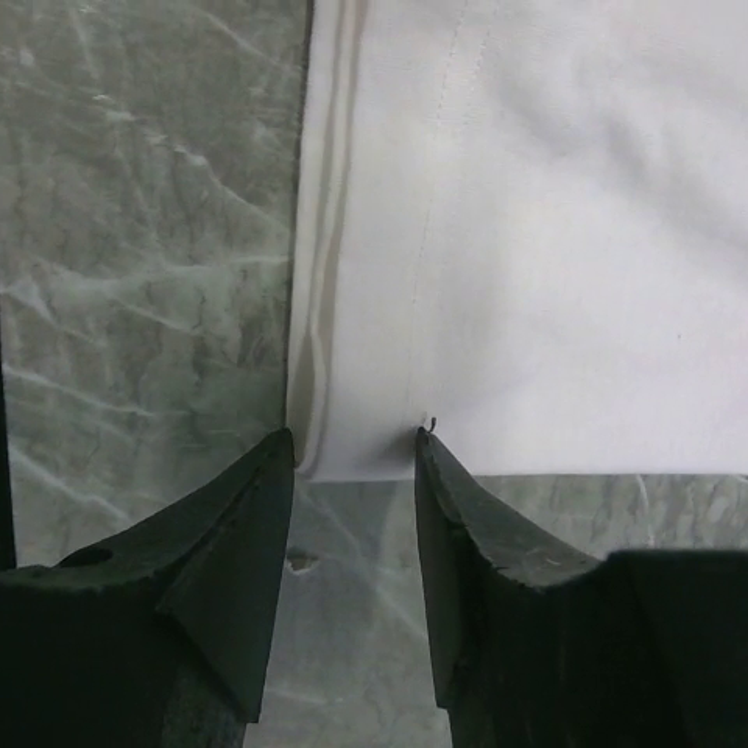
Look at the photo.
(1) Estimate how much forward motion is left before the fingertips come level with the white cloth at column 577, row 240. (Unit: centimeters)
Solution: 4.0 cm.
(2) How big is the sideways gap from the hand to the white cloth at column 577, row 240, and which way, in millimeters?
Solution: About 55 mm right.
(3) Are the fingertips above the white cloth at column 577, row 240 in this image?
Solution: No.
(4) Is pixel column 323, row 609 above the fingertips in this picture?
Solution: No.
